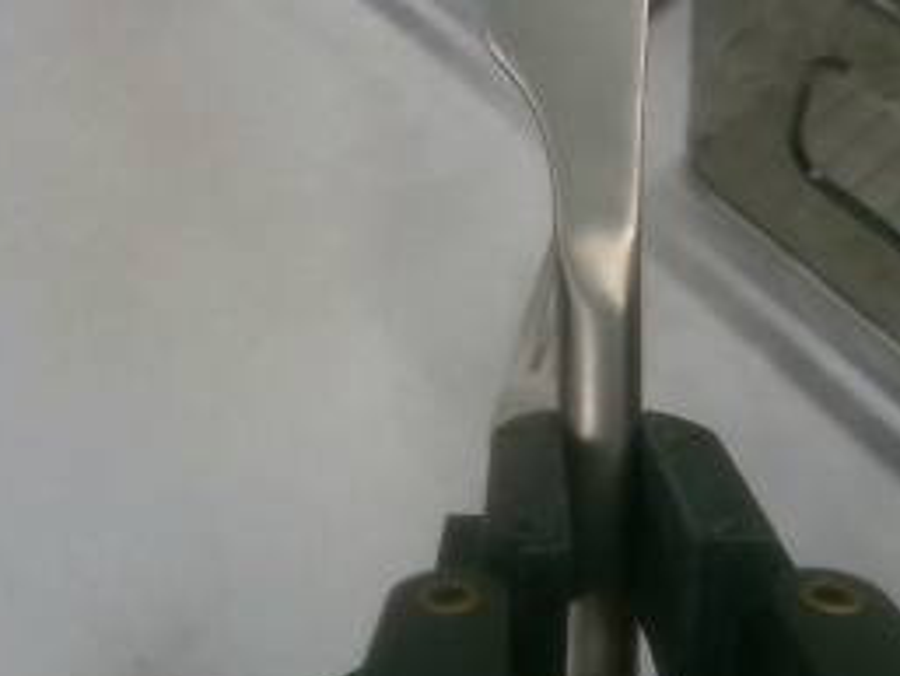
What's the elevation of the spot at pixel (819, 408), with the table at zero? roughly 0.0 cm
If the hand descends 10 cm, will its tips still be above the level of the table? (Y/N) N
